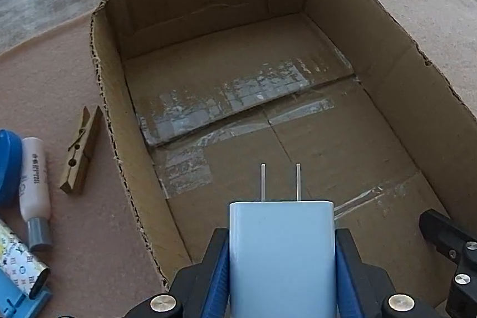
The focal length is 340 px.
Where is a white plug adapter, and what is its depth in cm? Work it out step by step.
Position in the image: (281, 243)
Edges: (229, 254), (334, 252)
Span in pixels = sqrt((334 - 229)^2 + (254 - 252)^2) = 105 px
Physical span: about 3.4 cm
Distance from the camera = focal length * physical span / span in pixels = 340 * 3.4 / 105 = 11.0 cm
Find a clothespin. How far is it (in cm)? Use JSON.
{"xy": [80, 152], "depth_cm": 18.1}
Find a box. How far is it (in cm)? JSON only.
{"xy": [231, 67], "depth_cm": 23.1}
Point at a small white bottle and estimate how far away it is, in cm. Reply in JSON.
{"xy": [33, 180], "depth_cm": 16.3}
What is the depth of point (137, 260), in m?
0.168
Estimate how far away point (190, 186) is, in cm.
18.7
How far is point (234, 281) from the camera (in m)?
0.102
